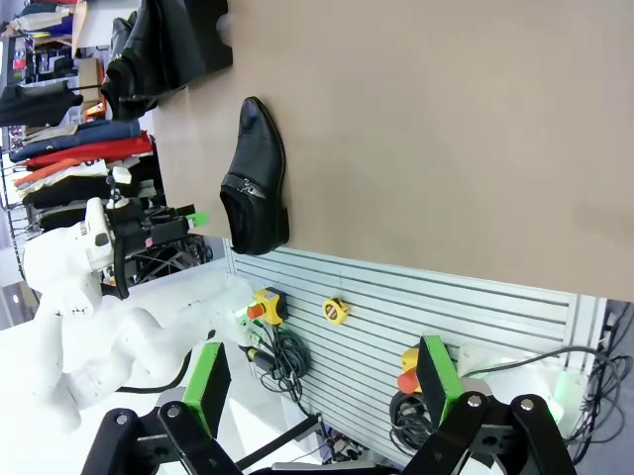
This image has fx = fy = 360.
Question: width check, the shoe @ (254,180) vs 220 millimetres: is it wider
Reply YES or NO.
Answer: NO.

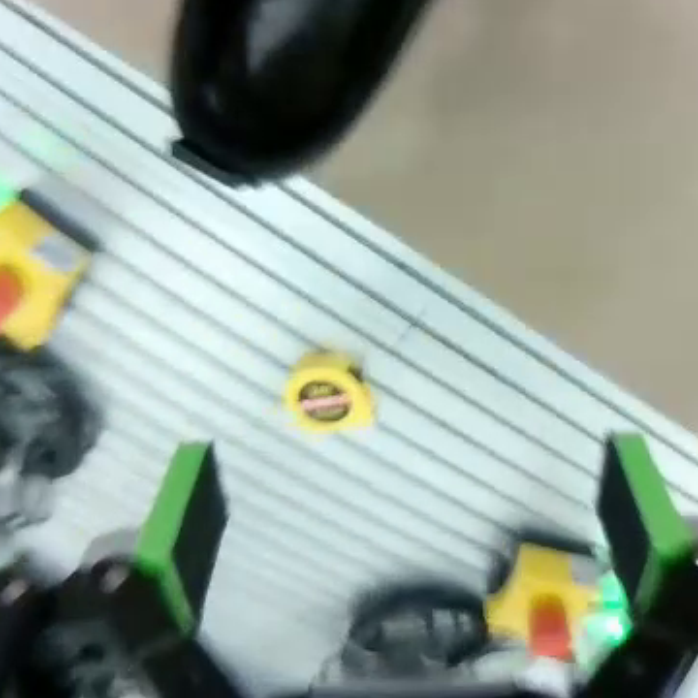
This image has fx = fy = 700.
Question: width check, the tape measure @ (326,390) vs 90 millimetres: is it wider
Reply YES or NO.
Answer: NO.

